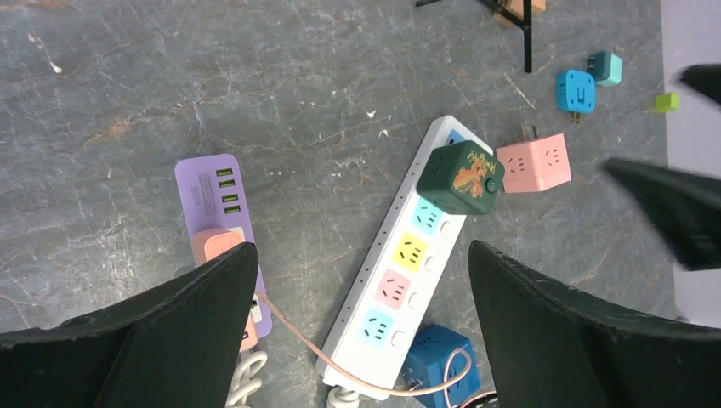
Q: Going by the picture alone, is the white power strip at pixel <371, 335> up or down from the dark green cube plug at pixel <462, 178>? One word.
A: down
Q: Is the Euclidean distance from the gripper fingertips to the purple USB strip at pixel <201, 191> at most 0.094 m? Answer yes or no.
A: No.
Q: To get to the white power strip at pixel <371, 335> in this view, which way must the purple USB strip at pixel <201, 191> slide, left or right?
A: right
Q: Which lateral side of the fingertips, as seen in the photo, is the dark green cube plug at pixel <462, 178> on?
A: right
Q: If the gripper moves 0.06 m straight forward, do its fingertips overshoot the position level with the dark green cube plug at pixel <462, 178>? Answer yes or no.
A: No.
